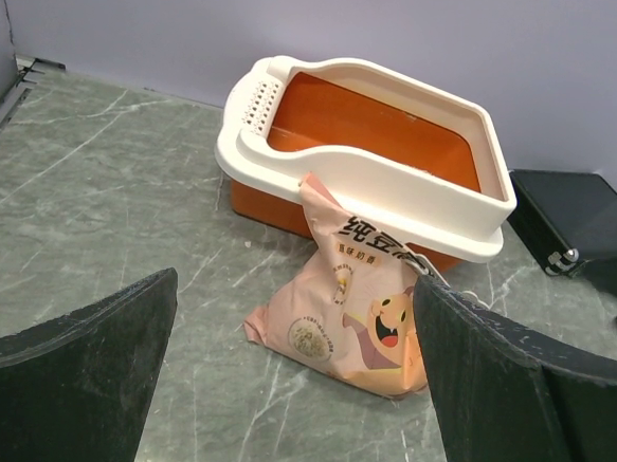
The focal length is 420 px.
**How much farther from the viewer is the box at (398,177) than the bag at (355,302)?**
0.063m

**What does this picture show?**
Two dark gripper fingers are open in front of a pink bag with a cartoon character on it, with a white-rimmed orange-brown tray behind it and a black object off to the right.

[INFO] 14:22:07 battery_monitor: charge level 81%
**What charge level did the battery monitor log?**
The battery monitor logged a charge level of 81%.

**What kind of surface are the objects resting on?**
A grey-green marble-patterned surface

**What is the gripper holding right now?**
Nothing

